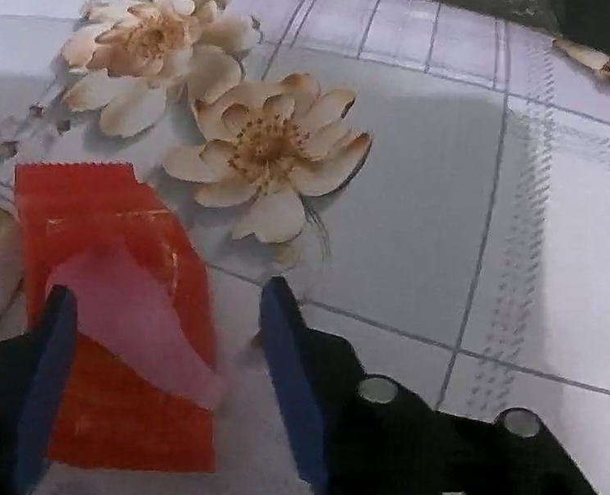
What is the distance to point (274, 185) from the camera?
18.4cm

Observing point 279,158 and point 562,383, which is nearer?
point 562,383

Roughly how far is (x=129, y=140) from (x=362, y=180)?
3.79 inches

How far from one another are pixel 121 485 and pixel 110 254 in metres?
0.072

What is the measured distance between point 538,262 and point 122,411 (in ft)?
0.460

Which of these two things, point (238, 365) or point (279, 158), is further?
point (279, 158)

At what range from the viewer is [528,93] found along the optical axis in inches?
7.67

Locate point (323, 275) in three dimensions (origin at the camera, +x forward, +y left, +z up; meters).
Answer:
(0.168, -0.006, -0.009)

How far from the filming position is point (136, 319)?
0.133m

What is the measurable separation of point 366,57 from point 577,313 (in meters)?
0.135

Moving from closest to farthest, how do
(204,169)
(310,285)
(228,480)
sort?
(228,480) → (310,285) → (204,169)

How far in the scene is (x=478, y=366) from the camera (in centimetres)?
15.2

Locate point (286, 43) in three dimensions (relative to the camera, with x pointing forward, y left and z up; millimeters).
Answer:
(216, 6, 91)

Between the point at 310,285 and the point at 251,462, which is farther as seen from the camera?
the point at 310,285

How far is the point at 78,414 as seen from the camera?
4.68 inches

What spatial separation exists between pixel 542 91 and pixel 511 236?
0.233ft

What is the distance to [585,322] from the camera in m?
0.155

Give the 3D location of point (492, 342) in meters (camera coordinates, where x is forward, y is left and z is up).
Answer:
(0.155, -0.062, -0.032)

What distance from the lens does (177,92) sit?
0.677ft

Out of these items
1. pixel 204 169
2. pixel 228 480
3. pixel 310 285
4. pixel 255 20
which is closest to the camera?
pixel 228 480

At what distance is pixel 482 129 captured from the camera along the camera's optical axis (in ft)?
0.621

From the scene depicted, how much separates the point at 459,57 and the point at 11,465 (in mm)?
215

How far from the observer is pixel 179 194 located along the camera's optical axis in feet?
0.603
